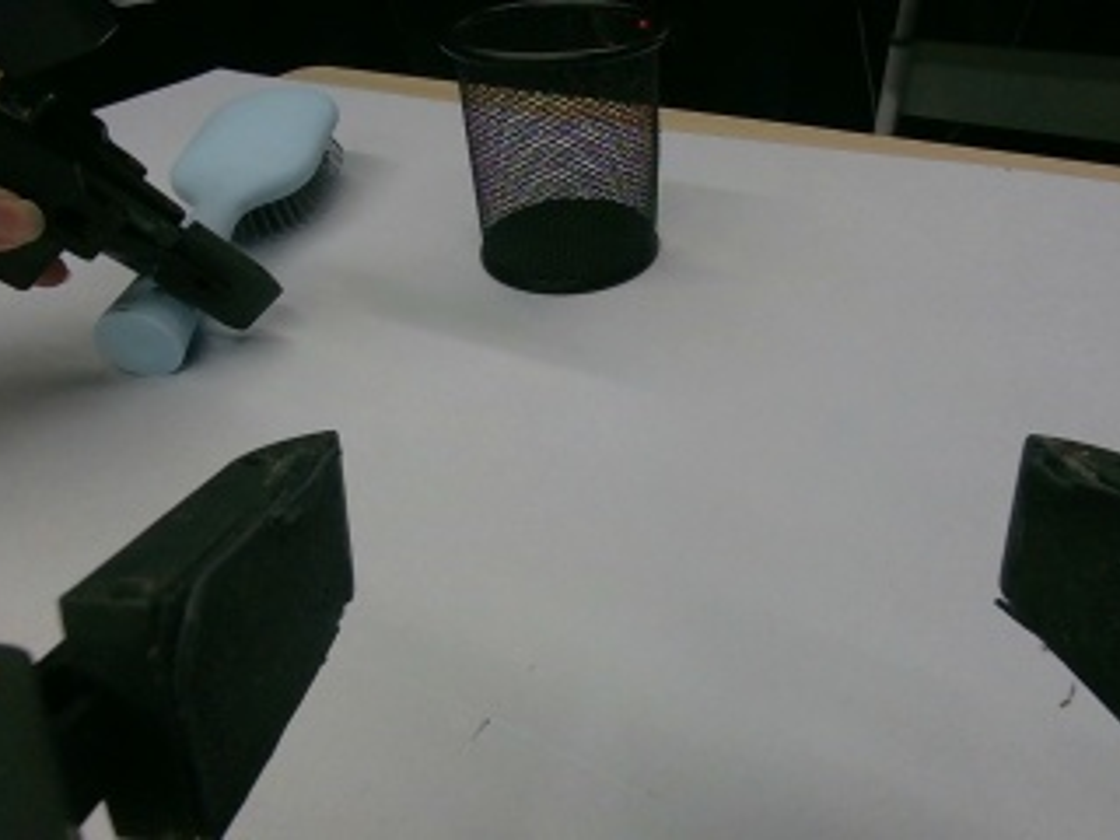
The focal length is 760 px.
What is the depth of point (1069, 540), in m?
0.08
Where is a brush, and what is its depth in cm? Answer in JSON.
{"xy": [257, 166], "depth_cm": 36.3}
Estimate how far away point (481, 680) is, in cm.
19.0
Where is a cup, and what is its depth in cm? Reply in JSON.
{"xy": [554, 57], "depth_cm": 26.2}
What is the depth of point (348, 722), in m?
0.18
